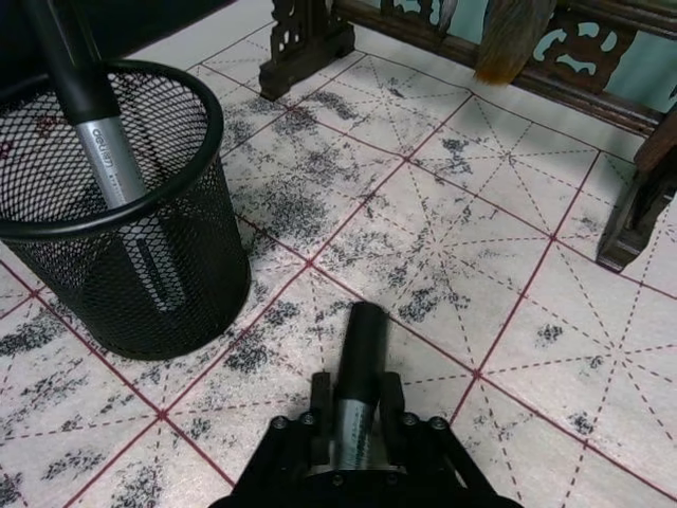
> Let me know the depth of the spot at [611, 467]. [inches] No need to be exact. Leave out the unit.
6
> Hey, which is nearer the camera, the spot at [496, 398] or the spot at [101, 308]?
spot at [101, 308]
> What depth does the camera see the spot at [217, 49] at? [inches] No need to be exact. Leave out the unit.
14
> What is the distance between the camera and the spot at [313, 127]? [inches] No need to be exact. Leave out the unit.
11
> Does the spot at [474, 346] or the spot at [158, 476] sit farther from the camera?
spot at [474, 346]
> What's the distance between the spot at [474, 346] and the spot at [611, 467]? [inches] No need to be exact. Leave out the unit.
3
